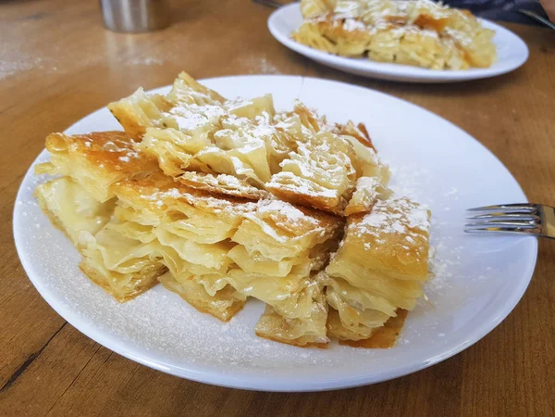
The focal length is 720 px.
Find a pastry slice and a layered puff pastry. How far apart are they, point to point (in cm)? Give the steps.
Pastry slice: at (376, 267), depth ≈ 33.5 cm
Layered puff pastry: at (241, 215), depth ≈ 34.3 cm
Gap across the image ≈ 6.7 cm
Depth gap = 34.3 - 33.5 = 0.8 cm
Total distance = √(gap across the image² + depth gap²) = √(6.7² + 0.8²) = 6.7 cm
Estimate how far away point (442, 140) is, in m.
0.482
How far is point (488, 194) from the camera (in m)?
0.429
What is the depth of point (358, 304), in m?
0.344
